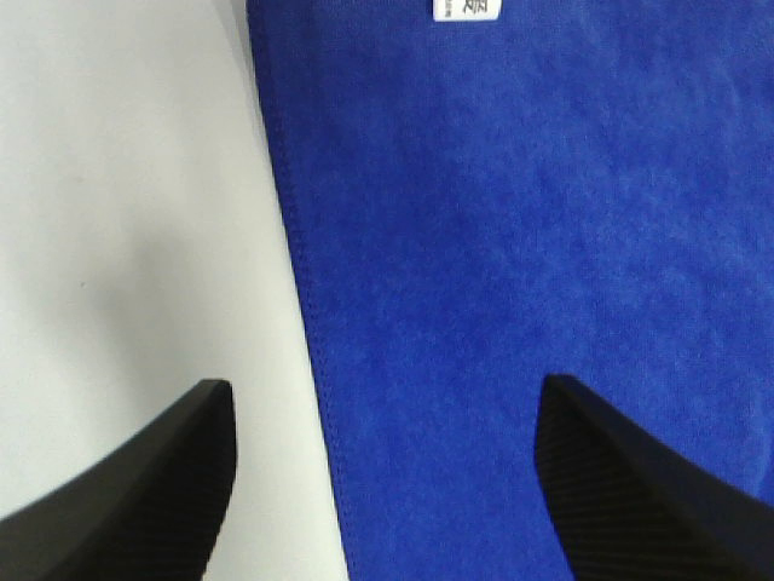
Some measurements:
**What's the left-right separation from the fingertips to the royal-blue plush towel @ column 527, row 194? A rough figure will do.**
6 centimeters to the right

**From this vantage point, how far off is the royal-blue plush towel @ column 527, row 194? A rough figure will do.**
roughly 23 centimeters

